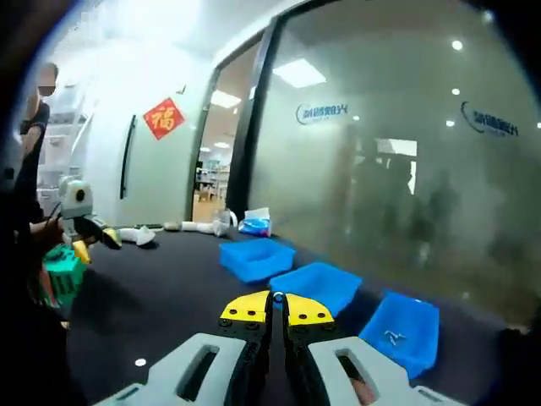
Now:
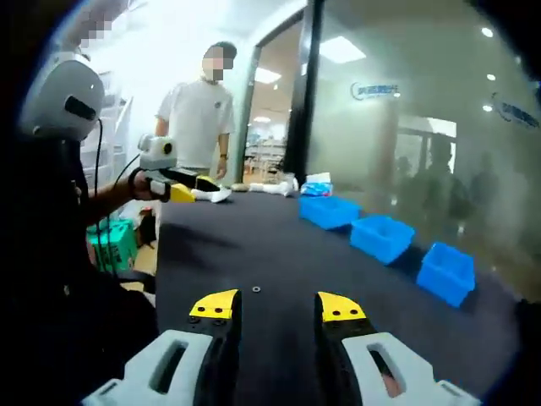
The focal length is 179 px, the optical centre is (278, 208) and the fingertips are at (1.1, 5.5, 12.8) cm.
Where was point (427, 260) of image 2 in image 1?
[375, 323]
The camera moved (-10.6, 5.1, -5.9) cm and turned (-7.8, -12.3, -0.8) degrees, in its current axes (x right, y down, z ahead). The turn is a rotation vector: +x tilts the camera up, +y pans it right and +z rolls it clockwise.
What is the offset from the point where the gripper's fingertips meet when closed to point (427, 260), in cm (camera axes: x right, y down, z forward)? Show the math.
Same point in image 1: (375, 323)
Lens distortion: too large to triangulate
Estimated depth ≈ 21.8 cm
Right of the camera ≈ 25.4 cm
Down from the camera ≈ 8.8 cm
From the fingertips = (right, down, depth) − fingertips = (25.4, 8.8, 21.8) − (1.1, 5.5, 12.8) = (24.3, 3.3, 9.0) cm
Would closing now pinch that exact spot? no
